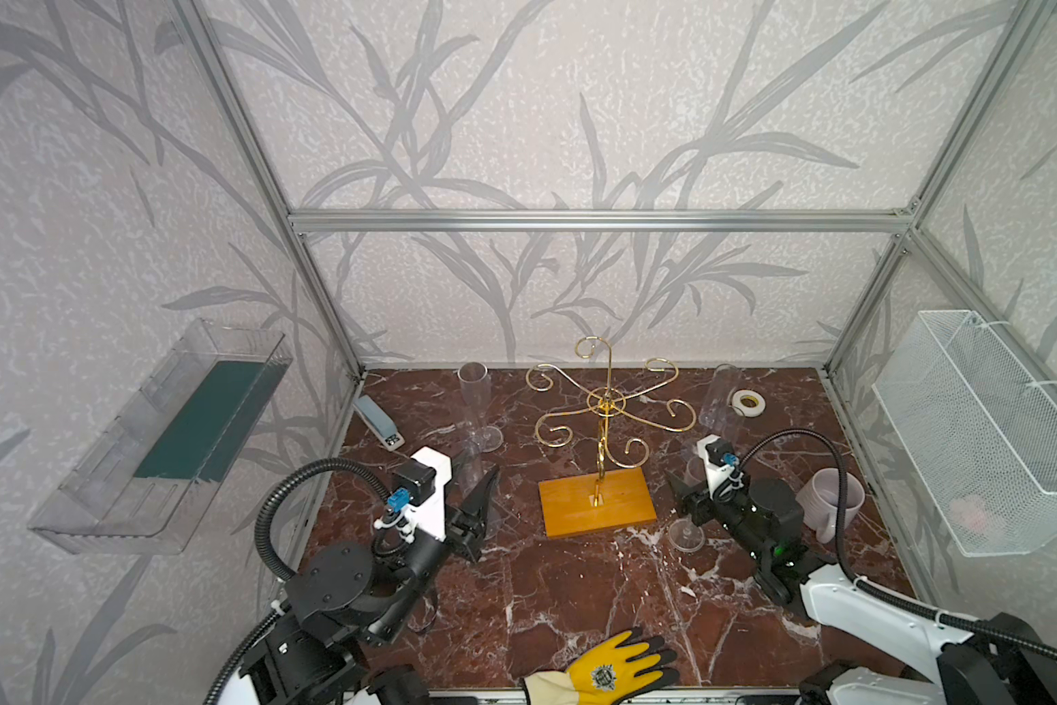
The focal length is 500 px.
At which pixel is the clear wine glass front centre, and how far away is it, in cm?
(715, 416), 100.1 cm
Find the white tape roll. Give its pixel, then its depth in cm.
(755, 412), 115.1 cm
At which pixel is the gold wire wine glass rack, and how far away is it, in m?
(551, 433), 1.108 m
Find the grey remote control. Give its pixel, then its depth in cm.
(384, 430), 106.0 cm
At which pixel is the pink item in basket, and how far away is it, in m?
(967, 513), 0.753 m
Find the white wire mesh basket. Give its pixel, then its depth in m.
(1008, 466), 0.637 m
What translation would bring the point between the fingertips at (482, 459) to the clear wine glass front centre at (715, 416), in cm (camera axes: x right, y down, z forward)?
38.9, -4.5, 42.3
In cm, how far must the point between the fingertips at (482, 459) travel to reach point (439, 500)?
11.2
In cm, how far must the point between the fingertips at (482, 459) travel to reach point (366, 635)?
20.8
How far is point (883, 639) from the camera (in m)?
0.530
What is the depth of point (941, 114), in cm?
84.1
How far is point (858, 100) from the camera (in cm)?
83.3
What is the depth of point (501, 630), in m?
0.846
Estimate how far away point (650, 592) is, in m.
0.890
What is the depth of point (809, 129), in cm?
86.5
